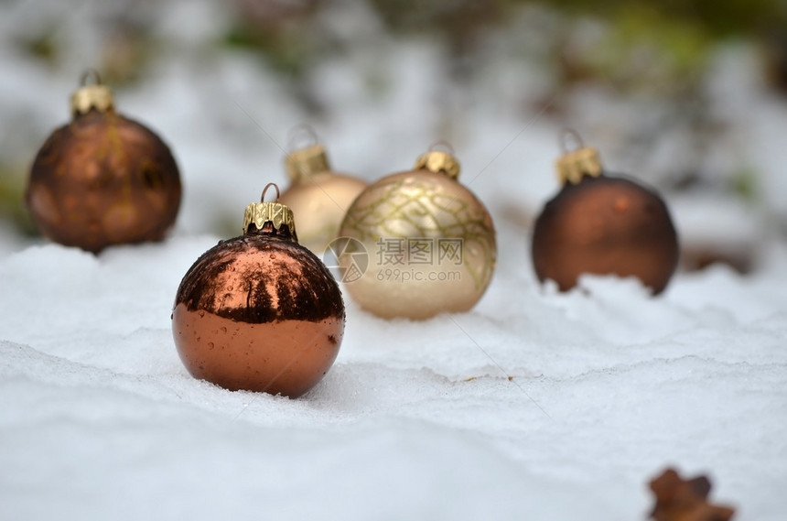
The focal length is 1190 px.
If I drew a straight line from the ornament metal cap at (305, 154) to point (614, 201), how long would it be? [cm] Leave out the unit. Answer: 14.3
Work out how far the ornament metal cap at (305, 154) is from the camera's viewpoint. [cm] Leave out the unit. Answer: 54.7
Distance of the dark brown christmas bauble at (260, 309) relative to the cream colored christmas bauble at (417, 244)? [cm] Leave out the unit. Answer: 10.3
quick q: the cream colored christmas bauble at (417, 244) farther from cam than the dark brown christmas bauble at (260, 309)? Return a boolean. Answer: true
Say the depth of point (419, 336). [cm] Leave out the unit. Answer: 47.3
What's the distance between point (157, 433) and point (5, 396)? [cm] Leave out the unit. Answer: 4.9
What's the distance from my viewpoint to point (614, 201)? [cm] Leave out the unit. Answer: 53.5
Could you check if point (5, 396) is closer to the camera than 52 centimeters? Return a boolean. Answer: true
